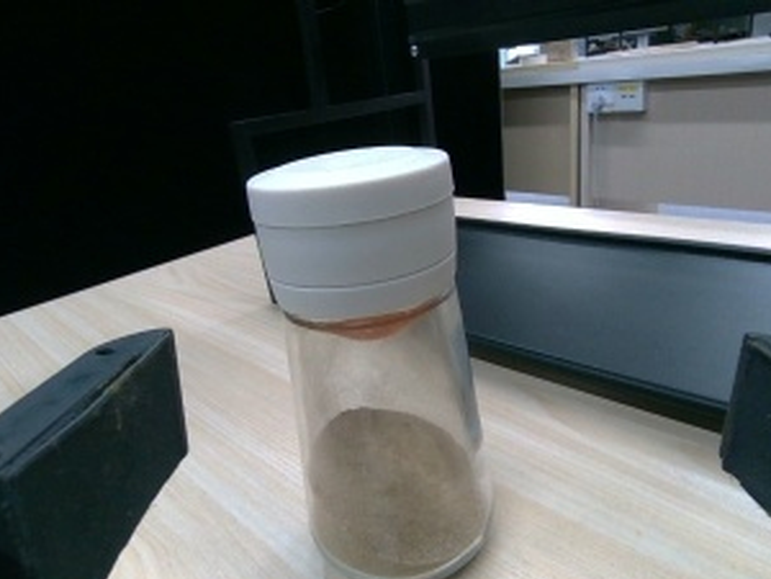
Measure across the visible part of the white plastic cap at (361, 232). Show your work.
True size ≈ 5.7 cm
Endpoints: (259, 249), (452, 217)
Apparent size = √((452 − 259)² + (249 − 217)²) = 196 px
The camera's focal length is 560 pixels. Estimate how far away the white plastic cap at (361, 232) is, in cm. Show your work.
Depth = focal length × true size / apparent size = 560 × 5.7 / 196 = 16.3 cm
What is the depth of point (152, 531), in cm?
23.3
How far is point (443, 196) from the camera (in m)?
0.155
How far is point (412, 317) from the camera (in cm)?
16.4
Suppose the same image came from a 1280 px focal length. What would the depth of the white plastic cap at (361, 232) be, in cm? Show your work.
Depth = focal length × true size / apparent size = 1280 × 5.7 / 196 = 37.2 cm
